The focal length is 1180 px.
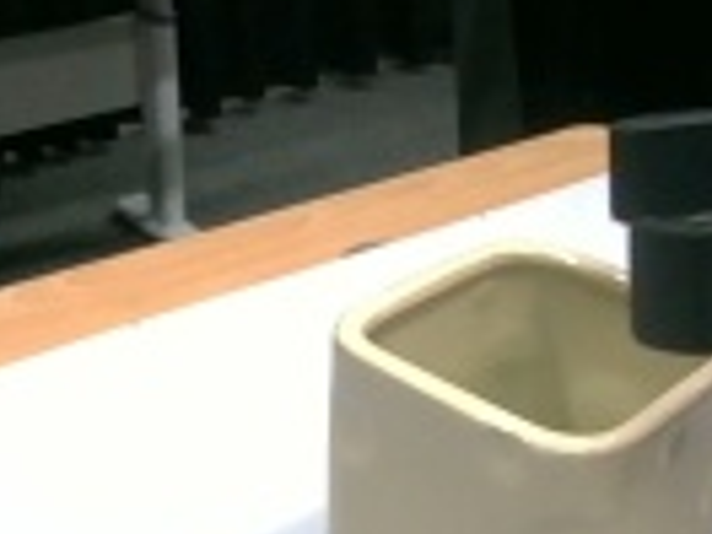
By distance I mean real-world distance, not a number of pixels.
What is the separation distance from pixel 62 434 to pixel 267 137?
6.988 feet

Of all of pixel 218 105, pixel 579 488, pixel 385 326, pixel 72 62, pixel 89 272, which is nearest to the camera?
pixel 579 488

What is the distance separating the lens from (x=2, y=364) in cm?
49.7

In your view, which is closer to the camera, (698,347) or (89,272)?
(698,347)

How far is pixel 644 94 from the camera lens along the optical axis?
153.3 centimetres

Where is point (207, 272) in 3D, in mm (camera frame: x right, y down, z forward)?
(-73, 4, 578)

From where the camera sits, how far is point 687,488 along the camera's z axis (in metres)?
0.26

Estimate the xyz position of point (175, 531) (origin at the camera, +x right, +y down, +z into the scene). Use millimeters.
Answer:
(-59, 86, 375)

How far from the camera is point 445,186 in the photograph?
67.7 centimetres

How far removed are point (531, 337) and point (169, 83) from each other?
1.68 meters

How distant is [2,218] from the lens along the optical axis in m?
2.19

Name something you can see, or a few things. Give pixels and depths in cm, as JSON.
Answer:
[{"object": "cup", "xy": [536, 520], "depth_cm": 24.1}]

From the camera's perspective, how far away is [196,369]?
47.1 centimetres

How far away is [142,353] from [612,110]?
3.855ft

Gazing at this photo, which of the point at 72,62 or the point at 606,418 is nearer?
the point at 606,418

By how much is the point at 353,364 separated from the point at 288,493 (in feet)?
0.46

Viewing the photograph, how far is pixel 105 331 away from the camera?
0.52 m

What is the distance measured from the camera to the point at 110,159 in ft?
8.07
